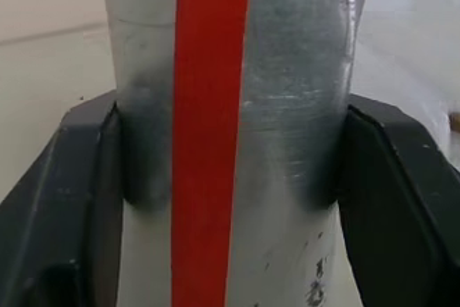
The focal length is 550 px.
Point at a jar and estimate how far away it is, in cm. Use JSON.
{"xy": [236, 21], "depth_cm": 7.2}
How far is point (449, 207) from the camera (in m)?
0.064
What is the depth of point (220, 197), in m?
0.080
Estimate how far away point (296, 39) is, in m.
0.074
